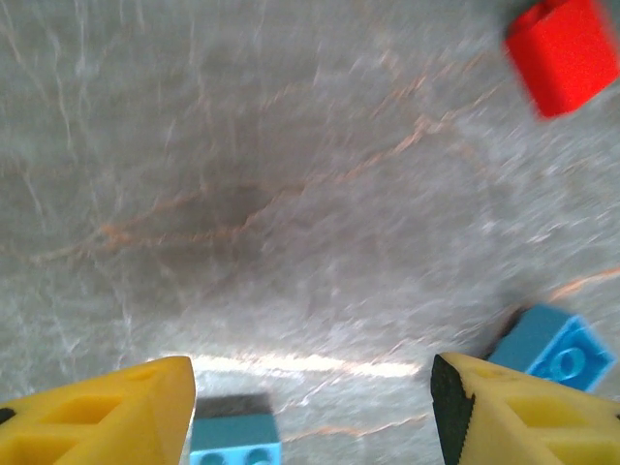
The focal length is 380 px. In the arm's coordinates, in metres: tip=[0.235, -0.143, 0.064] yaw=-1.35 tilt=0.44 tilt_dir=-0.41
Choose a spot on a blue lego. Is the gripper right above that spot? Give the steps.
Blue lego: pixel (244, 440)
Spot straight below the gripper: (273, 309)
Offset right in the picture: about -0.014 m
Offset up in the picture: about -0.043 m
Picture right, in the arm's axes = (cos(yaw), sin(yaw)) = (cos(-1.35), sin(-1.35)) = (0.219, -0.976)
Picture up, in the arm's axes = (-sin(yaw), cos(yaw)) = (0.976, 0.219)
Move = offset right * picture right + offset up * picture up = -0.014 * (0.219, -0.976) + (-0.043) * (0.976, 0.219) = (-0.045, 0.004) m
New position = tip + move = (0.235, -0.143) + (-0.045, 0.004) = (0.190, -0.139) m
Distance to move = sqrt((-0.045)^2 + 0.004^2) = 0.045 m
Lined up (within 0.02 m)? 0.045 >= 0.02, so no
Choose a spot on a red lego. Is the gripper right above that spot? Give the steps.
Red lego: pixel (560, 44)
Spot straight below the gripper: (273, 309)
Offset right in the picture: about 0.113 m
Offset up in the picture: about 0.101 m
Picture right, in the arm's axes = (cos(yaw), sin(yaw)) = (cos(-1.35), sin(-1.35)) = (0.219, -0.976)
Picture up, in the arm's axes = (-sin(yaw), cos(yaw)) = (0.976, 0.219)
Move = offset right * picture right + offset up * picture up = 0.113 * (0.219, -0.976) + 0.101 * (0.976, 0.219) = (0.123, -0.088) m
New position = tip + move = (0.235, -0.143) + (0.123, -0.088) = (0.358, -0.231) m
Distance to move = sqrt(0.123^2 + (-0.088)^2) = 0.151 m
Lined up (within 0.02 m)? 0.151 >= 0.02, so no
